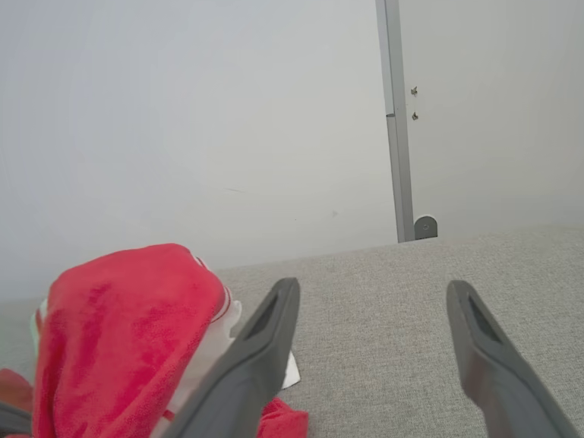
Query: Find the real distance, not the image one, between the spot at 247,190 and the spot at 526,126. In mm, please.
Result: 447 mm.
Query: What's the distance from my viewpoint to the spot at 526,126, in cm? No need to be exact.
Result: 53 cm.
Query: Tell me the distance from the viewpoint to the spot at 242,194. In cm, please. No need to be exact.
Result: 60 cm.
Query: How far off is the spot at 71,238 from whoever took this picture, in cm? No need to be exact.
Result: 66 cm.
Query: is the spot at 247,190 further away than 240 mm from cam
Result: Yep.
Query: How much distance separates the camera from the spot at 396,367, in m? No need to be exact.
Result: 0.23 m.
